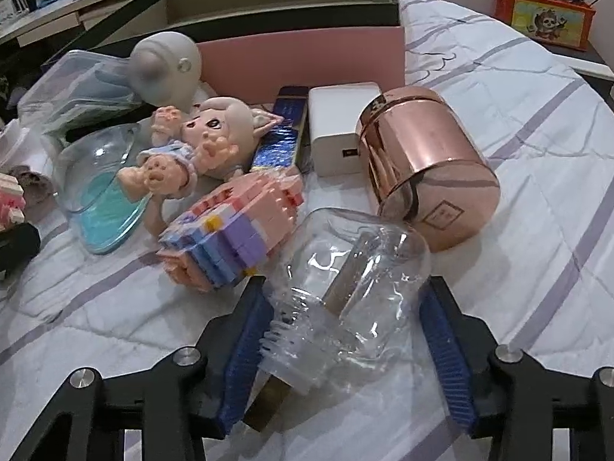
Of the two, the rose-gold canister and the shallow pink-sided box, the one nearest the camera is the rose-gold canister.
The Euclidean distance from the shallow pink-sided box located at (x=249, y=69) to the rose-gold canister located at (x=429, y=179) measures 144 millimetres.
